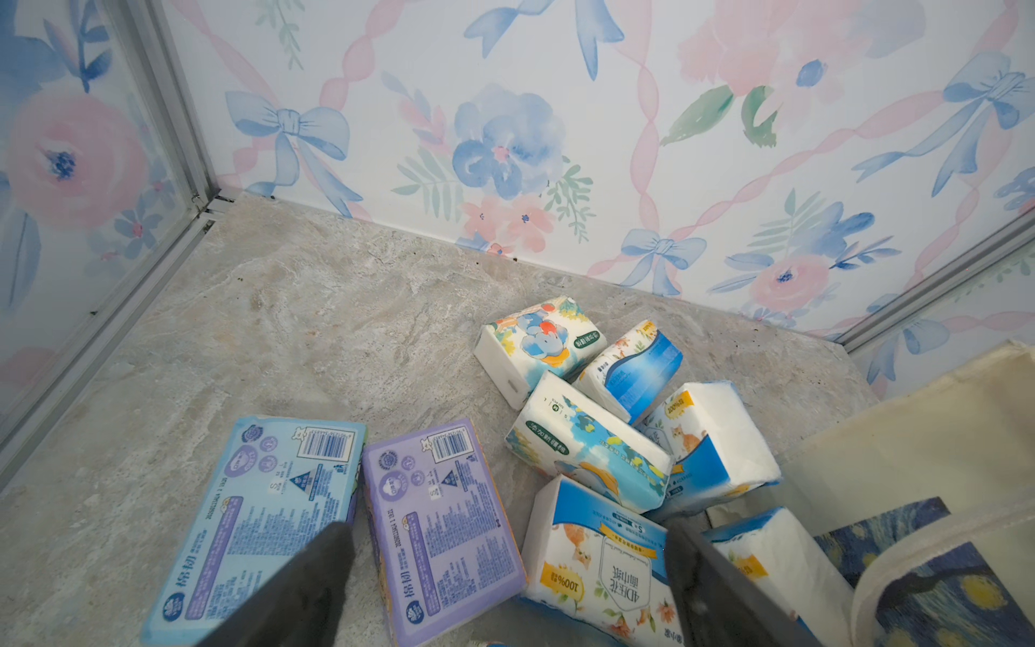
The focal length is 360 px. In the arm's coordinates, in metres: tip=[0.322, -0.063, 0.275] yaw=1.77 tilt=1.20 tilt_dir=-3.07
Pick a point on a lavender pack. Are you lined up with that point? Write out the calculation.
Lavender pack: at (440, 527)
Where the gripper would land if lowered straight down: (419, 613)
Error right in the picture ≈ 0.008 m
Error up in the picture ≈ 0.050 m
Picture right, in the arm's axes = (cos(yaw), sin(yaw)) = (cos(1.77), sin(1.77)) = (-0.198, 0.980)
Picture up, in the arm's axes = (-sin(yaw), cos(yaw)) = (-0.980, -0.198)
Move = error right · picture right + error up · picture up = 0.008 · (-0.198, 0.980) + 0.050 · (-0.980, -0.198) = (-0.051, -0.002) m
Goal = tip + move = (0.322, -0.063) + (-0.051, -0.002) = (0.271, -0.065) m
Length of the move = √((-0.051)² + (-0.002)²) = 0.051 m
Lined up (within 0.02 m)? 0.051 ≥ 0.02, so no
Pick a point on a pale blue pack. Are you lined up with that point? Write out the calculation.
Pale blue pack: at (263, 515)
Where the gripper would land if lowered straight down: (419, 613)
Error right in the picture ≈ -0.114 m
Error up in the picture ≈ 0.048 m
Picture right, in the arm's axes = (cos(yaw), sin(yaw)) = (cos(1.77), sin(1.77)) = (-0.198, 0.980)
Picture up, in the arm's axes = (-sin(yaw), cos(yaw)) = (-0.980, -0.198)
Move = error right · picture right + error up · picture up = -0.114 · (-0.198, 0.980) + 0.048 · (-0.980, -0.198) = (-0.024, -0.121) m
Goal = tip + move = (0.322, -0.063) + (-0.024, -0.121) = (0.298, -0.184) m
Length of the move = √((-0.024)² + (-0.121)²) = 0.123 m
Lined up (within 0.02 m)? 0.123 ≥ 0.02, so no
